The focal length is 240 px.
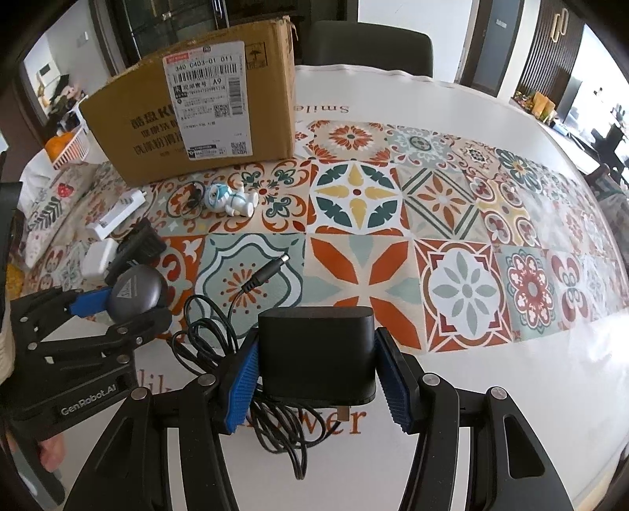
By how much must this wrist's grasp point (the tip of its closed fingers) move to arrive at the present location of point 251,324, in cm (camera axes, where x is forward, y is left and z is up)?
(4.3, 5.0, -0.3)

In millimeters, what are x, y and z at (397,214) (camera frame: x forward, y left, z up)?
(212, -74, 52)

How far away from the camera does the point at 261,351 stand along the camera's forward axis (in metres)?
0.099

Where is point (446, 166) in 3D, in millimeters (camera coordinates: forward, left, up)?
(245, -156, 126)

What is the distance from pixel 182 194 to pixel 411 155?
0.887 feet

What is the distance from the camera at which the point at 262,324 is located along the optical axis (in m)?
0.101

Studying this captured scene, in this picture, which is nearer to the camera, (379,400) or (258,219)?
(379,400)

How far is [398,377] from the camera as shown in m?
0.076

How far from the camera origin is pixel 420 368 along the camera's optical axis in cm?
7.9

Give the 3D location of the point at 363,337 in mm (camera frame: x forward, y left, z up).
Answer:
(95, -19, -27)

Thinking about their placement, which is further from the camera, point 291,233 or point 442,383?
point 291,233

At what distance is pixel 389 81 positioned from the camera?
0.372 metres

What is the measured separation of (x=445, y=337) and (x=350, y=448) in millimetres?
107

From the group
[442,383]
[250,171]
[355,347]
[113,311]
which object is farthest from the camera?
[250,171]

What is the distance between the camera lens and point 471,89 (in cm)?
40.3

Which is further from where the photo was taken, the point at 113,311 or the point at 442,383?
the point at 113,311

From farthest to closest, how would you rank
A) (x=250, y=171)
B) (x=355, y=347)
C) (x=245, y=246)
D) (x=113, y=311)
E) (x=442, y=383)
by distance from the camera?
(x=250, y=171)
(x=245, y=246)
(x=113, y=311)
(x=355, y=347)
(x=442, y=383)

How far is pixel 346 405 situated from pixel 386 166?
0.777 feet

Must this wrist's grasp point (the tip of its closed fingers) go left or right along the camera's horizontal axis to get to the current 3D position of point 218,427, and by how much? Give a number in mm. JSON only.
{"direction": "left", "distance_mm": 31}

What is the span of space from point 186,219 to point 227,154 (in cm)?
8.2

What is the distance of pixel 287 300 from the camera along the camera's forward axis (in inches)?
7.06

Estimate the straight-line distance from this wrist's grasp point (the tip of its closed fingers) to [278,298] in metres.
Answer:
0.062

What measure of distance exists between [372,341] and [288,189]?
17.8cm

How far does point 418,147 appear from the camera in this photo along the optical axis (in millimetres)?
259

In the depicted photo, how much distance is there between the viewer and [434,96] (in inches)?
13.74

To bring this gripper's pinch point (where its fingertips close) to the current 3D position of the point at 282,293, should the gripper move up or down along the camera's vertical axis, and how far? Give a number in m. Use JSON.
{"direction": "up", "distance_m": 0.020}

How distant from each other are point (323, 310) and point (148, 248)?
180 millimetres
